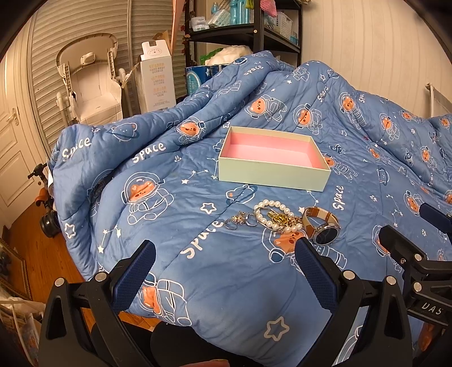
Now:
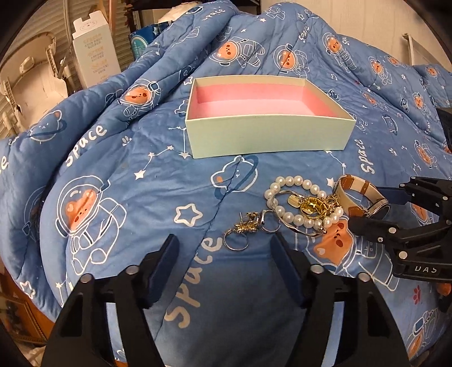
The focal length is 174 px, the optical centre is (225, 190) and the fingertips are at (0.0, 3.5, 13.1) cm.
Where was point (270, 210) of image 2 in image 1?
[253, 215]
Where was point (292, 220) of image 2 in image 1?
[265, 223]
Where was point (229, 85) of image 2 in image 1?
[254, 135]
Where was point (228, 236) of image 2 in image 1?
[227, 222]
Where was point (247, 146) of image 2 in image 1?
[253, 180]
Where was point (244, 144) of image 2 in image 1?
[251, 178]
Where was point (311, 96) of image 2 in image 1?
[312, 151]
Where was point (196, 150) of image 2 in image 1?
[221, 175]
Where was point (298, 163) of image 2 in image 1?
[283, 195]
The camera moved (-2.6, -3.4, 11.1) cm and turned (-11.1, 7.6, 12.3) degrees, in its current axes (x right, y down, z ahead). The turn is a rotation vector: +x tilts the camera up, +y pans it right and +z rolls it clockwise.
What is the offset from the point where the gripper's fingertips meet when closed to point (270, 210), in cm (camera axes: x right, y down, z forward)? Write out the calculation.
Match in image 1: (253, 215)
Lens distortion: small
Without the rotation = (253, 215) rotated by (11.1, -7.6, -12.3) degrees = (231, 177)
Shift in x = 231 − 270 = -39 px
Pixels from centre = 231 − 225 = 6 px
Depth = (focal length × move right − pixels from centre × move ahead) ÷ shift = (174 × (-2.6) − 6 × 11.1) ÷ (-39) = (-452.4 − 66.6) ÷ (-39) = -519 ÷ (-39) = 13.3 cm
Right of the camera = (x − centre x) × depth ÷ focal length = (270 − 225) × 13.3 ÷ 174 = 3.4 cm
Down from the camera = (y − centre y) × depth ÷ focal length = (210 − 190) × 13.3 ÷ 174 = 1.5 cm
From the fingertips = (right, down, depth) − fingertips = (3.4, 1.5, 13.3) − (0.0, 3.5, 13.1) = (3.4, -2.0, 0.2) cm
Between the fingers? maybe
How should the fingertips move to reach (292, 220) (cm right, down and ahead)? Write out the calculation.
Match in image 1: (265, 223)
Lens distortion: small
Without the rotation = (265, 223) rotated by (11.1, -7.6, -12.3) degrees = (243, 182)
Shift in x = 243 − 292 = -49 px
Pixels from centre = 243 − 225 = 18 px
Depth = (focal length × move right − pixels from centre × move ahead) ÷ shift = (174 × (-2.6) − 18 × 11.1) ÷ (-49) = (-452.4 − 199.8) ÷ (-49) = -652.2 ÷ (-49) = 13.3 cm
Right of the camera ≈ 5.4 cm
Down from the camera ≈ 2.5 cm
From the fingertips = (right, down, depth) − fingertips = (5.4, 2.5, 13.3) − (0.0, 3.5, 13.1) = (5.4, -1.0, 0.2) cm
Between the fingers? no
